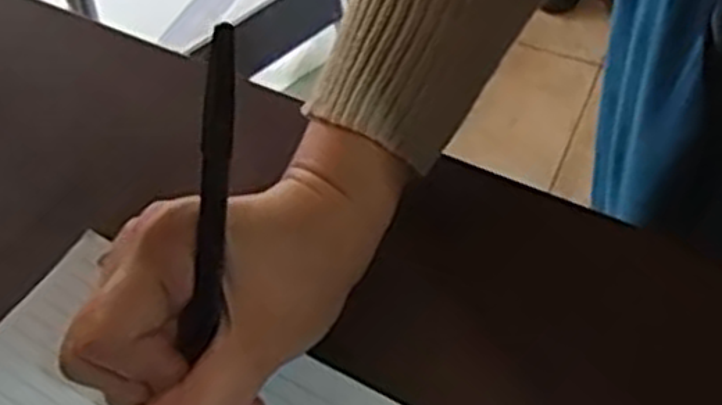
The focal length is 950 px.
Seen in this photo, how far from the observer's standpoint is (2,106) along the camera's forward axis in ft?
1.411

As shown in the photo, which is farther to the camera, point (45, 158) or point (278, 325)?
point (45, 158)

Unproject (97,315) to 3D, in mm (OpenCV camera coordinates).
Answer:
(-77, 33, 289)

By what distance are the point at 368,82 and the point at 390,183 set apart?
37 millimetres

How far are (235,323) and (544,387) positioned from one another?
0.132 meters

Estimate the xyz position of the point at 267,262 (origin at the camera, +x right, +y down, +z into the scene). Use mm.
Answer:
(-30, 19, 312)

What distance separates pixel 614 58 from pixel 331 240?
29.3 cm

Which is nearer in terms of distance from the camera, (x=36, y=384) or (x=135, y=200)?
(x=36, y=384)

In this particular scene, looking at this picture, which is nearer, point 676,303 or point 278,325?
point 278,325

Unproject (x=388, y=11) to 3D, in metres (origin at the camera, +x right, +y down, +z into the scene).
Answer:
(0.010, -0.069, 0.340)

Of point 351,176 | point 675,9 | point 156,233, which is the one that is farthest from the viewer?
point 675,9

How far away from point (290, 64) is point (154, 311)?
46.62 inches

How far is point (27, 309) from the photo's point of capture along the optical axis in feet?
1.206

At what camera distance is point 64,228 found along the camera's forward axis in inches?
15.66

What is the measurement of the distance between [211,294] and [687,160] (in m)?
0.282

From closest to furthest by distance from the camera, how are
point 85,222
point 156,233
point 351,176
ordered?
point 156,233 < point 351,176 < point 85,222

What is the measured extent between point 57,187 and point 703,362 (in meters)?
0.270

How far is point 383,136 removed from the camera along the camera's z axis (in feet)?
1.100

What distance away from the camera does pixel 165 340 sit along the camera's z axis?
0.295m

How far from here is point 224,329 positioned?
0.303 meters

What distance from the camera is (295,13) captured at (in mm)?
1392

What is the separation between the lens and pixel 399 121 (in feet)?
1.105

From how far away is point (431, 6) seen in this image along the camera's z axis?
0.339m
